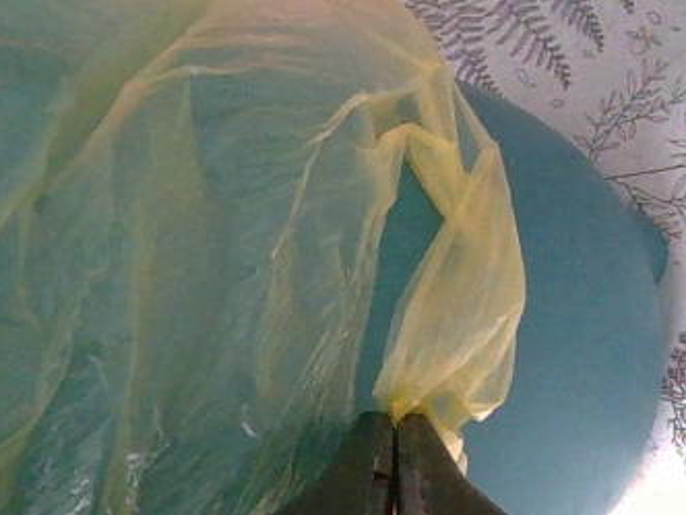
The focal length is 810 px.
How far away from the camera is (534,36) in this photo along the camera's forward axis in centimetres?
34.6

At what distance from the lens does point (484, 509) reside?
92 mm

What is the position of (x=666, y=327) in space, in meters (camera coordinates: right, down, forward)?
(0.124, 0.027, 0.299)

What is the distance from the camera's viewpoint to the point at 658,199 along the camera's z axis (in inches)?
11.99

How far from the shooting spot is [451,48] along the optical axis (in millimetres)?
376

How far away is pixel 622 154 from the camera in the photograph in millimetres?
316

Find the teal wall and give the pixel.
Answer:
(575,315)

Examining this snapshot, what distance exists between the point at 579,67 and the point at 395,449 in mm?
250

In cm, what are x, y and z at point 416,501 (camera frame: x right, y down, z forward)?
(0.9, 3.0, 9.6)

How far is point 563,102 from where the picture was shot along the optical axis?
335mm

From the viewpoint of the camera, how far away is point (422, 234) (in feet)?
0.479

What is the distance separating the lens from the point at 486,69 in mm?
362

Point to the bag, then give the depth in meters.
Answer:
[453, 305], 0.147 meters
